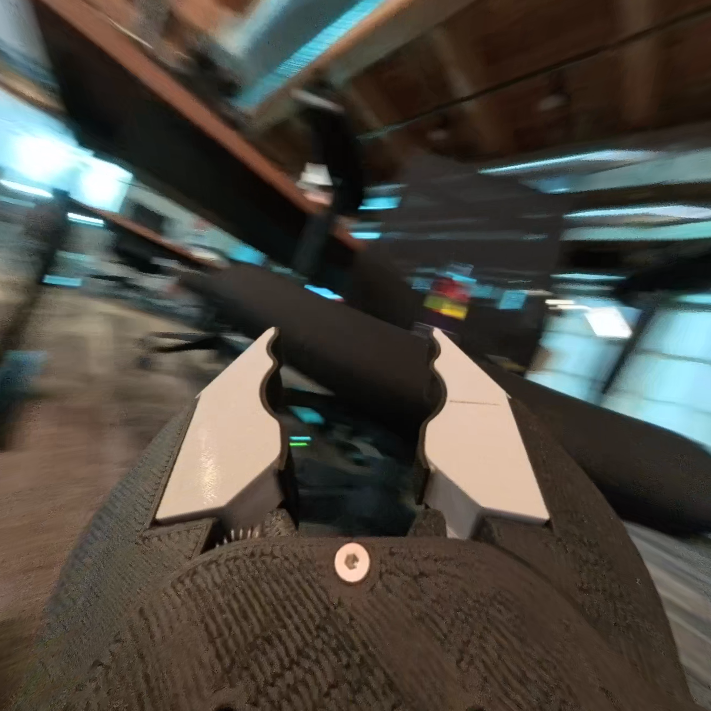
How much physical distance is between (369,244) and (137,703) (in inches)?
30.15

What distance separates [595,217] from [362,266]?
386.4cm

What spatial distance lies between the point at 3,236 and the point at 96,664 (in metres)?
5.595

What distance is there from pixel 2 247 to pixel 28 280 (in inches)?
137.16

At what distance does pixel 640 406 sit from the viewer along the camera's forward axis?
4.228m

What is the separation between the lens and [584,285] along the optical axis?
14.769 feet

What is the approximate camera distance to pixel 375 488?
387 mm

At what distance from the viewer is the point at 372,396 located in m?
0.227

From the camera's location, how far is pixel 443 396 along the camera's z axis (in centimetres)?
9.2

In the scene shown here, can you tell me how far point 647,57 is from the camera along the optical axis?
2.115m

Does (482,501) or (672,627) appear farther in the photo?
(672,627)

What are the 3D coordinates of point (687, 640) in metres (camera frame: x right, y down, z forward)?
(1.021, 0.876, 0.917)

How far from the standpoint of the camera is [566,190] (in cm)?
305.5

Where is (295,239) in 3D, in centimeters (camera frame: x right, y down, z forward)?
(-14.0, -27.1, 69.6)

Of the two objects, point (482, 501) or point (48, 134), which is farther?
point (48, 134)

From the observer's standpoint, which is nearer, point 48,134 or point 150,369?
point 150,369

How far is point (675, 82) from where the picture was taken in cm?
242.8

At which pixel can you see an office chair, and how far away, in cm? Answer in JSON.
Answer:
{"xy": [338, 338], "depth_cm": 24.0}
